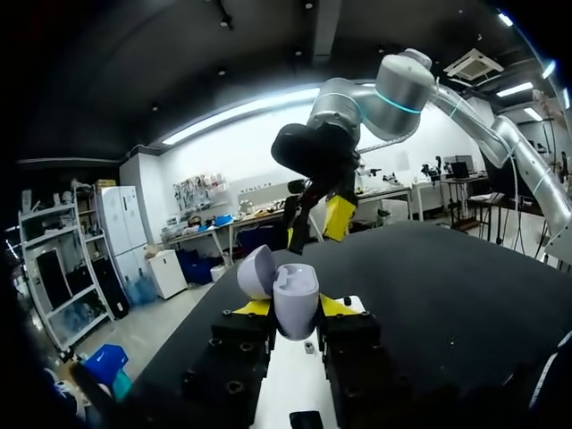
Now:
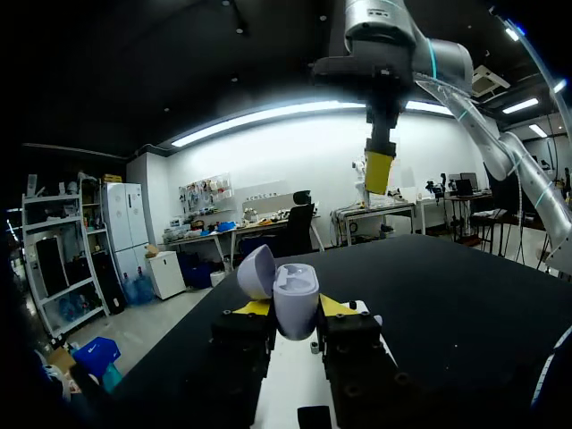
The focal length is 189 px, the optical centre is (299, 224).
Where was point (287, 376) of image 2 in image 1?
[287, 378]
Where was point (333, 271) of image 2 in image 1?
[330, 264]
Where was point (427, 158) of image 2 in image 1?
[421, 142]
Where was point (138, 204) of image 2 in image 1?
[134, 205]
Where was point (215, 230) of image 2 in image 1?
[213, 224]
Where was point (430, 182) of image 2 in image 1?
[425, 165]
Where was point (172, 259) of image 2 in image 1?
[172, 258]
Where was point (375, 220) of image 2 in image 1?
[372, 205]
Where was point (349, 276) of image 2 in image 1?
[345, 270]
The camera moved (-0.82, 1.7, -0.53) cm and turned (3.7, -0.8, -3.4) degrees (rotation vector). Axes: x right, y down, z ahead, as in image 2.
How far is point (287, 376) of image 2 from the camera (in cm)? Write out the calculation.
In image 1: (287, 378)
Lens distortion: too large to triangulate
Depth ≈ 14.5 cm
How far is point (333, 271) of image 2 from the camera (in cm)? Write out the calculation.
In image 1: (330, 264)
Lens distortion: small
Corrected for the turn = (330, 264) rotated by (-3.7, 0.8, 3.4) degrees = (330, 279)
Disparity in y = 279 - 271 = 8 px, too small to triangulate
Depth ≈ 44.6 cm
